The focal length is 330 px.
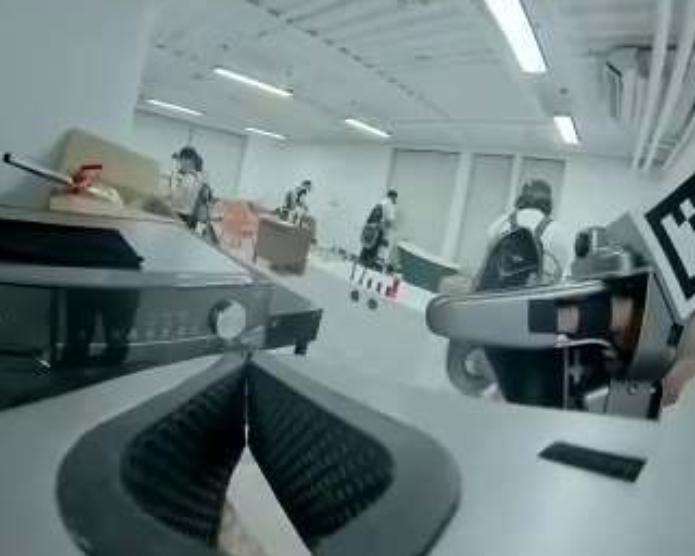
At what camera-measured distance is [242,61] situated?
11.165 feet

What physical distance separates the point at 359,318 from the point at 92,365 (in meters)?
2.892

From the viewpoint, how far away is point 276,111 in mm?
5021

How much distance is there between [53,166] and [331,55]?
3052 millimetres

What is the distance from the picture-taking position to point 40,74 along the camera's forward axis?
0.917m

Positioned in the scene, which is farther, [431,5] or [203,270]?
[431,5]

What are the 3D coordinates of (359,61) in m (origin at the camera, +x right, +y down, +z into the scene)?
(0.263, -2.374, 3.244)

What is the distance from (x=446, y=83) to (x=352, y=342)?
312.5 cm

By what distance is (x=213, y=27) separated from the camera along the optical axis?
253.6 centimetres

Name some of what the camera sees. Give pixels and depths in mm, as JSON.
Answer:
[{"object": "machine", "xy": [87, 309], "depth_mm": 375}]

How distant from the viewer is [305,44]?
285.4 centimetres

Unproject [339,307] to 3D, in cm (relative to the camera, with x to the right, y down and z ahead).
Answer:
(-7.2, 29.2, 340.0)

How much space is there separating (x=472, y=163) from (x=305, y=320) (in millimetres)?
5537

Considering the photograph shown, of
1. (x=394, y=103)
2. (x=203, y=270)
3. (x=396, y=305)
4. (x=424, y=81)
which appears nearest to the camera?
(x=203, y=270)

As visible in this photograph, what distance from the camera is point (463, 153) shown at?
5771 mm

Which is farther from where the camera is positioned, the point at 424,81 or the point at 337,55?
the point at 424,81

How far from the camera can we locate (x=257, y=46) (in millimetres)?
2971

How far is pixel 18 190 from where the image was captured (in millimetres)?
1049
